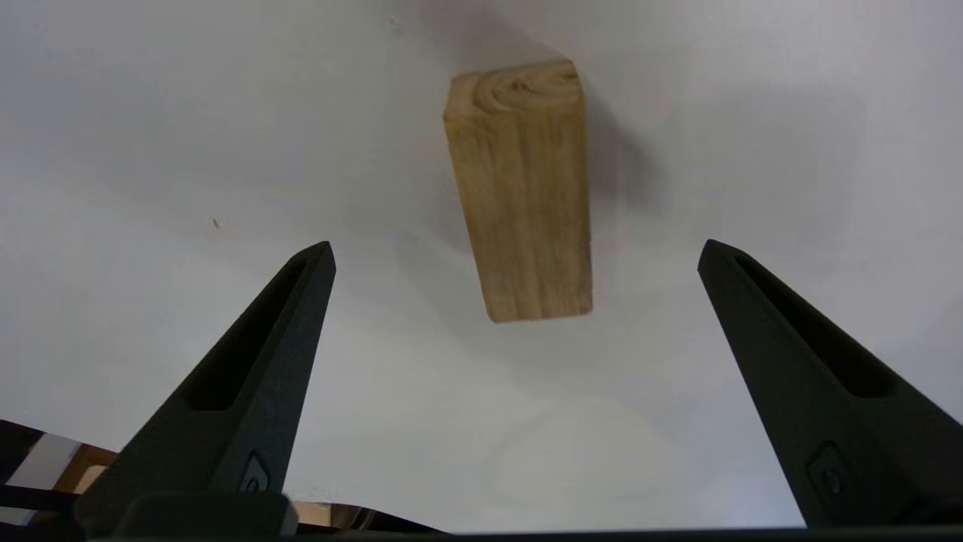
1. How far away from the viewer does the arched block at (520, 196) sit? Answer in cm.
Approximately 11 centimeters.
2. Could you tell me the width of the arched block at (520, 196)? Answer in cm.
The arched block at (520, 196): about 3 centimeters.
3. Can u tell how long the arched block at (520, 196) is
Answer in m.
It's 0.06 meters long.
